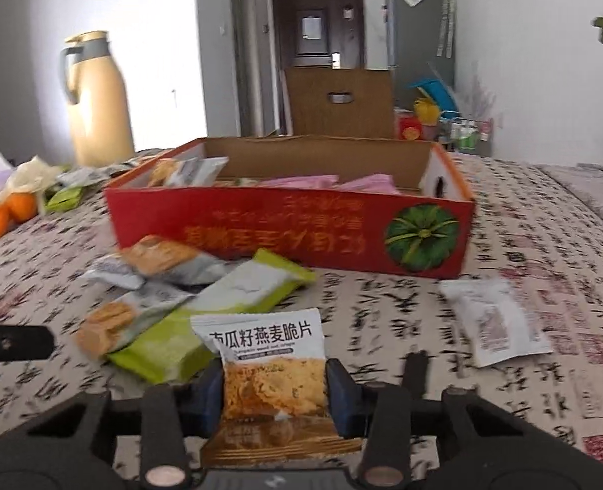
**Question:** How far away from the viewer does the spot at pixel x=54, y=157 sit, in meters?
**Answer:** Roughly 3.09 m.

**Question:** Can you tell how far the spot at pixel x=193, y=17 is from the camera, in meters?
**Answer:** I'd estimate 2.41 m.

**Question:** what depth is the spot at pixel x=89, y=297 at
In meters, please.
**Answer:** I'd estimate 0.28 m.

**Question:** Which one's further back, the spot at pixel x=153, y=358 or the spot at pixel x=358, y=34?
**Answer:** The more distant is the spot at pixel x=358, y=34.

**Question:** the depth at the spot at pixel x=401, y=418, in meters?
**Answer:** It's roughly 0.07 m from the lens.

**Question:** Find the depth of the spot at pixel x=278, y=218. In meters, please.
**Answer:** 0.30 m, roughly.

**Question:** Estimate the true distance between the spot at pixel x=358, y=34 and the spot at pixel x=193, y=17. In meters, please.
**Answer:** Roughly 2.55 m in a straight line.

